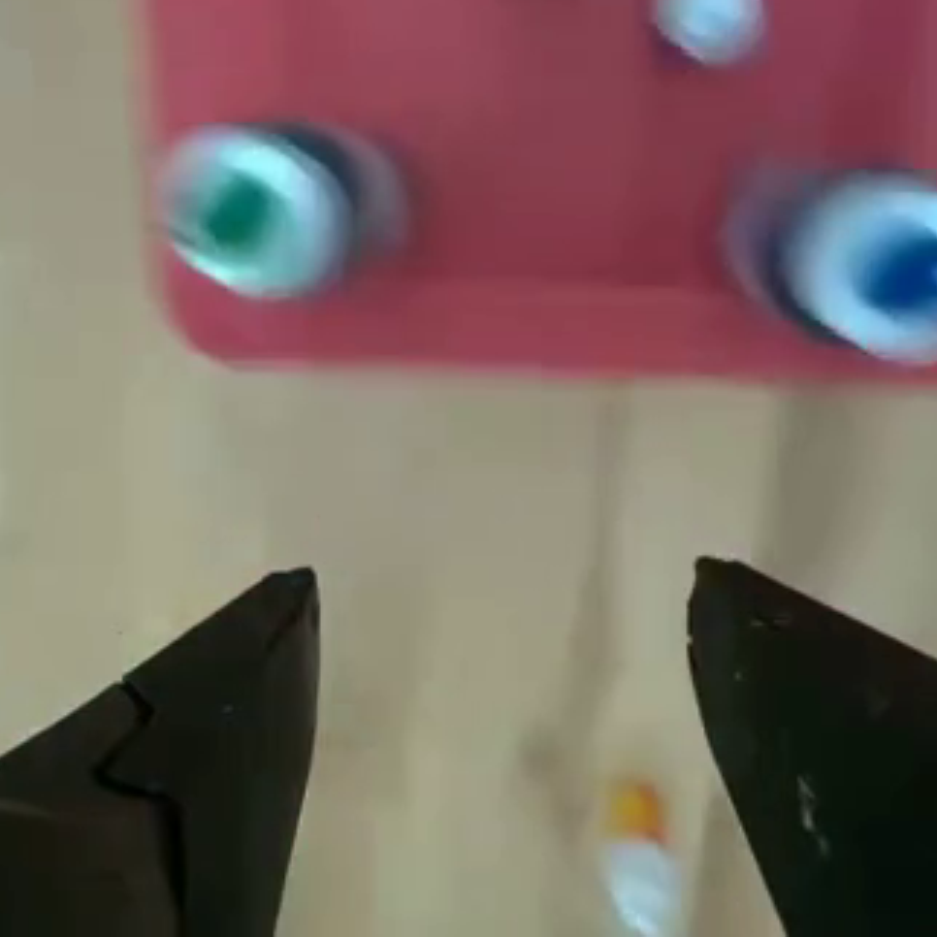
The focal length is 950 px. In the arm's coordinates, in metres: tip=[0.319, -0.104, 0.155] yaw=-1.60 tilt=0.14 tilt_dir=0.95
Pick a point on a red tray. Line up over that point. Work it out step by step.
Red tray: at (347, 7)
Going straight down, the gripper lands at: (515, 335)
Error right in the image ~ -0.046 m
Error up in the image ~ 0.088 m
Image right, in the arm's axes = (cos(yaw), sin(yaw)) = (cos(-1.60), sin(-1.60)) = (-0.029, -1.000)
Image up, in the arm's axes = (-sin(yaw), cos(yaw)) = (1.000, -0.029)
Move = error right * image right + error up * image up = -0.046 * (-0.029, -1.000) + 0.088 * (1.000, -0.029) = (0.089, 0.043) m
New position = tip + move = (0.319, -0.104) + (0.089, 0.043) = (0.408, -0.061) m
Length of the move = sqrt(0.089**2 + 0.043**2) = 0.099 m
Lined up to begin with (within 0.02 m)? 0.099 >= 0.02, so no
